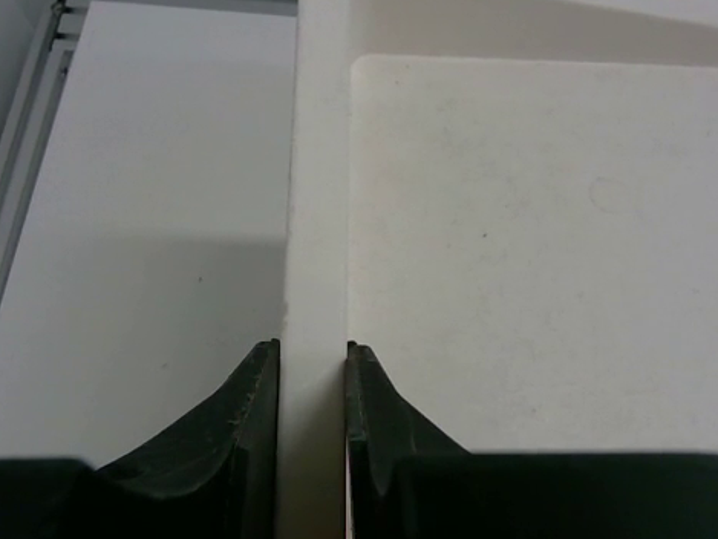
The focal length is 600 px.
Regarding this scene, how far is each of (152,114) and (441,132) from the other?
1.120 feet

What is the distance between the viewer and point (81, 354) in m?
0.393

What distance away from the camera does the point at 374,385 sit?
0.111 meters

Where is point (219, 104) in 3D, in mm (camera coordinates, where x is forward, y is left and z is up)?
(470, 109, 129)

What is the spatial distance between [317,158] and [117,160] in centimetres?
35.3

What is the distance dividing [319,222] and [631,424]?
103mm

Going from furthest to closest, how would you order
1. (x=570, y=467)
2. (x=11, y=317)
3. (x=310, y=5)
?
(x=11, y=317), (x=310, y=5), (x=570, y=467)

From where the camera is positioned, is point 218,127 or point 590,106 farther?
point 218,127

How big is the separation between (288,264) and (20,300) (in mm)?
348

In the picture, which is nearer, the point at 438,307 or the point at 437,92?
the point at 438,307

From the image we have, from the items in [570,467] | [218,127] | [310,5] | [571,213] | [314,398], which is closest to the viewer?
[570,467]

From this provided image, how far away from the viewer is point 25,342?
0.393 metres

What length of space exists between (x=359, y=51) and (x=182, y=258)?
0.877 ft

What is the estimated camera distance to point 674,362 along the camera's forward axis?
17.4 cm

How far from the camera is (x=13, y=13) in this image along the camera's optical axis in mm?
539

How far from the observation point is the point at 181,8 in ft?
1.653

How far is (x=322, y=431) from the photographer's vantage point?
120mm

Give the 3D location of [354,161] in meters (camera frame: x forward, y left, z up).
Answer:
(0.179, 0.001, 0.032)

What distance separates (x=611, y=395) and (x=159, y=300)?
319mm

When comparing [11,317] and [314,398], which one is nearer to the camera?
[314,398]

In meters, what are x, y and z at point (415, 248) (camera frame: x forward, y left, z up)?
(0.172, -0.016, 0.006)

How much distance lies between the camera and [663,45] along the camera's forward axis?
0.674ft

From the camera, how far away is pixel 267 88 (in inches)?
18.81
